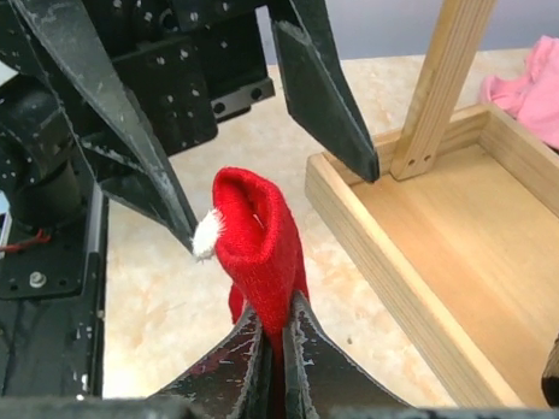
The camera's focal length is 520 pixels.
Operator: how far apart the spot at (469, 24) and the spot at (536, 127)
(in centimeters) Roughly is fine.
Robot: 21 cm
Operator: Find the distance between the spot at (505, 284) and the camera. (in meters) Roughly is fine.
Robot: 0.47 m
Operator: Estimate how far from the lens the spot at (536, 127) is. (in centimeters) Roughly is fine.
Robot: 59 cm
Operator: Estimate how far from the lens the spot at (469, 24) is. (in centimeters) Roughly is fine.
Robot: 44 cm
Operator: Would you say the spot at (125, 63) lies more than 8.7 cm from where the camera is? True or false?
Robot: True
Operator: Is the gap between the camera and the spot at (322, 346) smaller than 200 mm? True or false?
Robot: True
